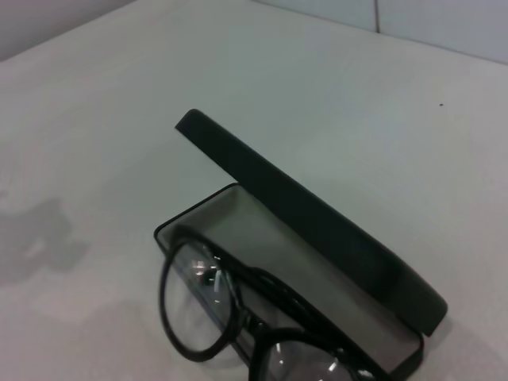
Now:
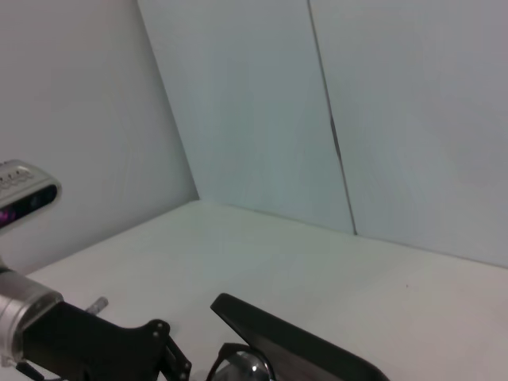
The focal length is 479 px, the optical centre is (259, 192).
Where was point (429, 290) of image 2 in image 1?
[473, 112]
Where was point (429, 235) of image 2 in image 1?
[482, 35]
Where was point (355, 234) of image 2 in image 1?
[378, 32]
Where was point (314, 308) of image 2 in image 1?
[317, 134]
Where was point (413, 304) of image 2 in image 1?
[450, 132]
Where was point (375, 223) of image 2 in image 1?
[407, 17]
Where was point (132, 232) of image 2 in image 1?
[94, 26]
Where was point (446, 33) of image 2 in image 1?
out of view
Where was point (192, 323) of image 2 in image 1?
[161, 148]
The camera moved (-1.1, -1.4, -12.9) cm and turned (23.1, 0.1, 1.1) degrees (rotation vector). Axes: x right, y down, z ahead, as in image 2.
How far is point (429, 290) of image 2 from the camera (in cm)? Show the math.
In image 1: (473, 112)
Lens distortion: small
Without the rotation = (473, 112) rotated by (-23.1, -0.1, -1.1) degrees = (475, 304)
Shift in x = 475 - 429 = 46 px
Pixels from centre = 475 - 259 = 216 px
Depth = (focal length * move right - pixels from centre * move ahead) / shift = (479 * (-1.1) - 216 * (-12.9)) / 46 = (-526.9 - (-2786.4)) / 46 = 2259.5 / 46 = 49.1 cm
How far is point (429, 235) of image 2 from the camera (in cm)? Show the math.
In image 1: (482, 35)
Lens distortion: small
Without the rotation = (482, 35) rotated by (-23.1, -0.1, -1.1) degrees = (469, 230)
Shift in x = 469 - 429 = 40 px
Pixels from centre = 469 - 259 = 210 px
Depth = (focal length * move right - pixels from centre * move ahead) / shift = (479 * (-1.1) - 210 * (-12.9)) / 40 = (-526.9 - (-2709)) / 40 = 2182.1 / 40 = 54.6 cm
